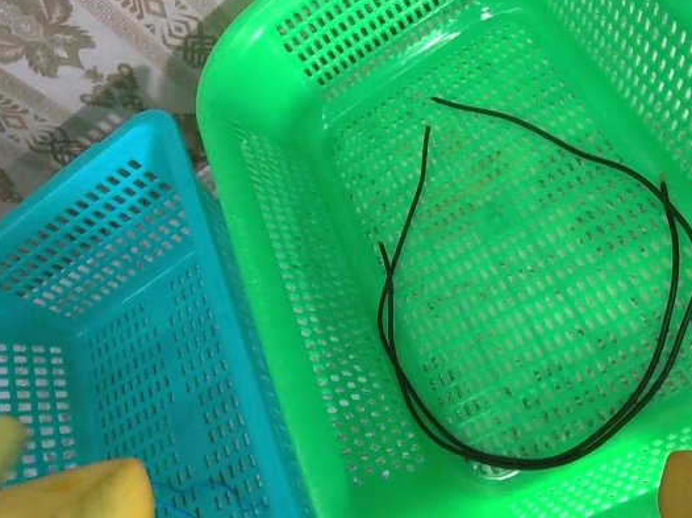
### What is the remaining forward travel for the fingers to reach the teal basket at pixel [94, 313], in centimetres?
Still 33 cm.

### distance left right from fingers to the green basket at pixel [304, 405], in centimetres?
Looks like 5 cm to the left.

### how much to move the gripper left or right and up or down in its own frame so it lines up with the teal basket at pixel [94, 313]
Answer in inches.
It's 11 in to the left and 6 in down in the gripper's frame.

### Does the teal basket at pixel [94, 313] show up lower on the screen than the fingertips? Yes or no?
No.

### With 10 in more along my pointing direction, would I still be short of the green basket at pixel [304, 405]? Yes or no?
no

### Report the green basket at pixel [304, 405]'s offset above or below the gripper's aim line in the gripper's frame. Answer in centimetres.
Move the gripper 8 cm down.

